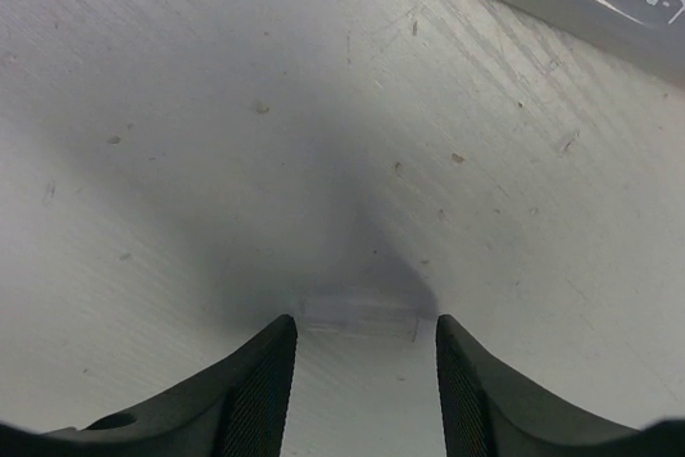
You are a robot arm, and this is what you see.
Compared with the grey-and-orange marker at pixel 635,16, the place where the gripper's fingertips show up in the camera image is lower.
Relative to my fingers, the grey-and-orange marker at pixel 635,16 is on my right.
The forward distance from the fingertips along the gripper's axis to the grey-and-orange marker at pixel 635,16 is 3 cm.
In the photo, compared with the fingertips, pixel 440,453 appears lower.
